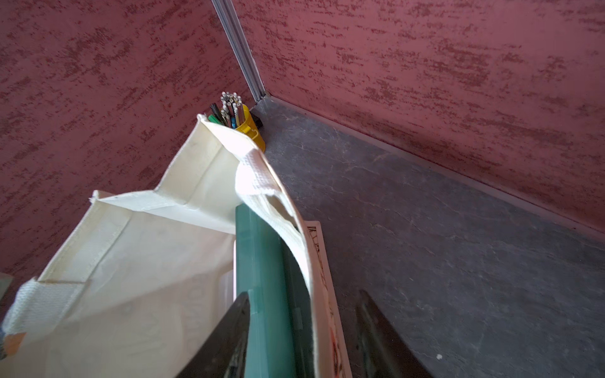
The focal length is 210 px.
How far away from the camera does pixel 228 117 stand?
434mm

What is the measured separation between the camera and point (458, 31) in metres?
0.283

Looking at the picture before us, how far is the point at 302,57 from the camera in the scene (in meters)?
0.509

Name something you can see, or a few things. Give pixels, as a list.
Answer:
- green case (262, 261)

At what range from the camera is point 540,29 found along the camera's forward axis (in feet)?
0.771

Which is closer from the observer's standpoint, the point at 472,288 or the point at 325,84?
the point at 472,288

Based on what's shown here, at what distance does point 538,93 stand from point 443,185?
188 mm

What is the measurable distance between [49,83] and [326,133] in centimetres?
56.5

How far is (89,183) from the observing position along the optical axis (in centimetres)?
50.4

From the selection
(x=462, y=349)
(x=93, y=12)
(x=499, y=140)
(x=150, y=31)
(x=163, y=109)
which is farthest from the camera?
(x=163, y=109)

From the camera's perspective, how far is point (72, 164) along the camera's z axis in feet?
1.524

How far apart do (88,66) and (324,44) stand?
1.558 ft

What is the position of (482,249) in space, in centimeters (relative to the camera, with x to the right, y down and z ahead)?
(31.2, 10.2, 35.8)

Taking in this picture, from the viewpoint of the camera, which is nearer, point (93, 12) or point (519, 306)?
point (519, 306)

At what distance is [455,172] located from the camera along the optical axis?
0.448 meters

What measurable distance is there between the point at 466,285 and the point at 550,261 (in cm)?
13.0

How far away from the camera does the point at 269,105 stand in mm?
673

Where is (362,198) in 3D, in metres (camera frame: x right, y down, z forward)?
(0.136, 0.027, 0.449)
